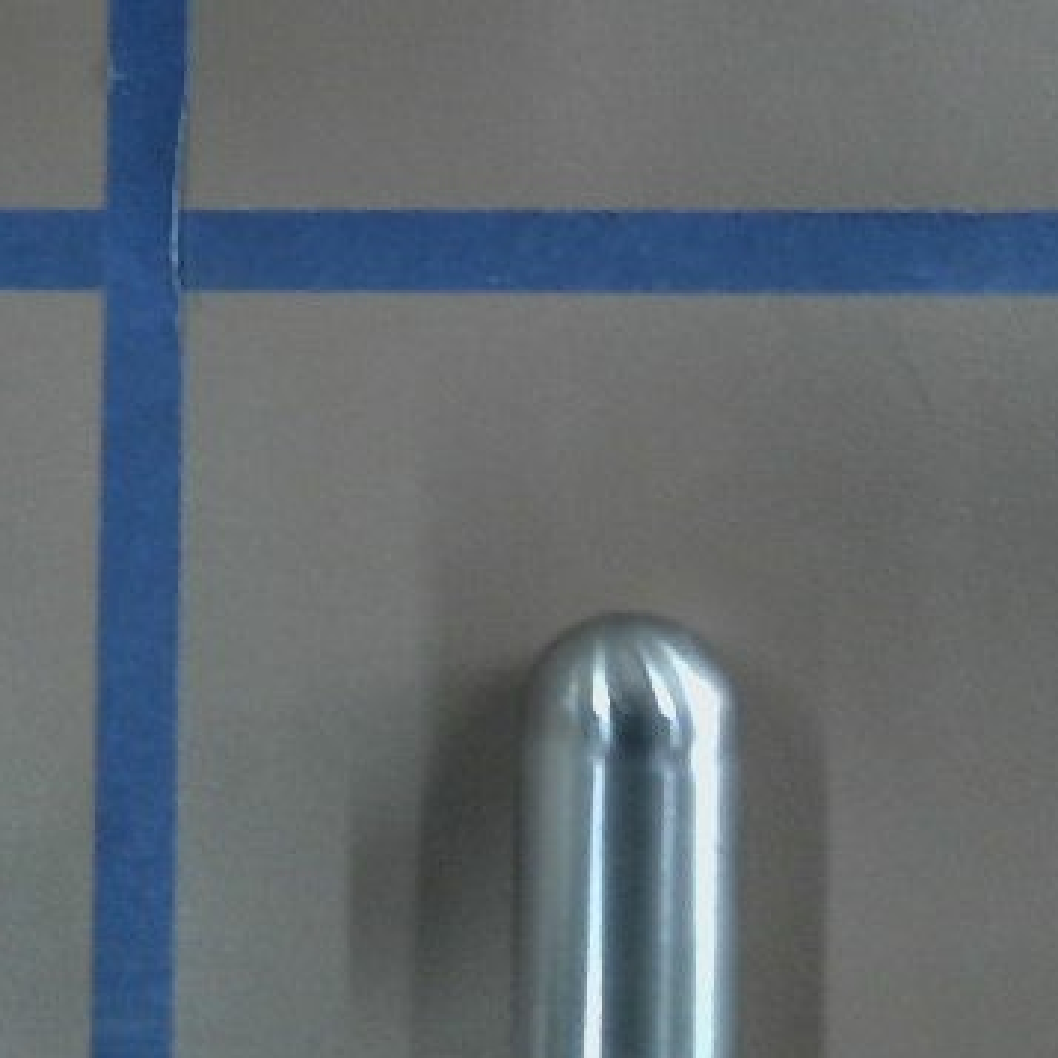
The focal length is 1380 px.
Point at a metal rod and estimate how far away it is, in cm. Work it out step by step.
Pixel: (623, 896)
Opposite edges: (523, 841), (733, 841)
Apparent size = 733 - 523 = 210 px
Real size: about 2.3 cm
Distance from the camera = focal length * real size / apparent size = 1380 * 2.3 / 210 = 15.1 cm
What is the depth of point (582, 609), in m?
0.162
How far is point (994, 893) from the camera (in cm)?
15.9
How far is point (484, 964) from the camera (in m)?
0.162
